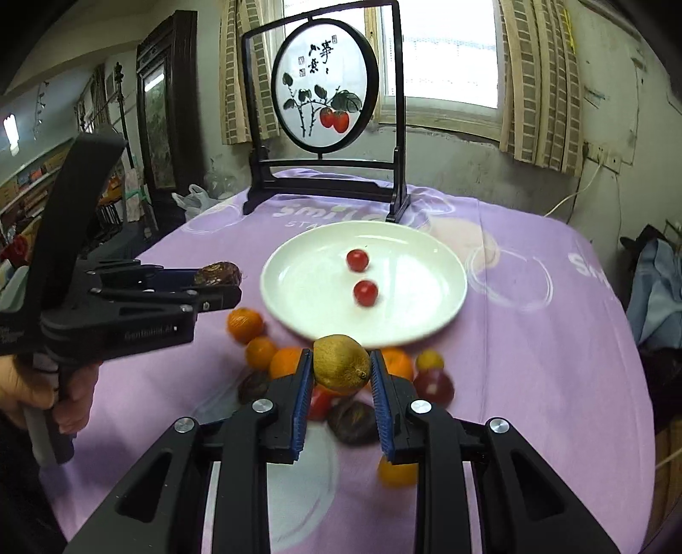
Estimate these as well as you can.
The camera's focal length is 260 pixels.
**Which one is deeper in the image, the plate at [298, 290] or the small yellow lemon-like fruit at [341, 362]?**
The plate.

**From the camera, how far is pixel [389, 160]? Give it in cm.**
Around 103.6 cm.

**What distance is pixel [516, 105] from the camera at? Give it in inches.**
Around 20.6 in.

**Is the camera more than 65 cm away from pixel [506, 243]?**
No.

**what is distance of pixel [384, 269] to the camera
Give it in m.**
Around 0.362 m.

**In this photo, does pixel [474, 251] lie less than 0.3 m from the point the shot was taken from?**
No.

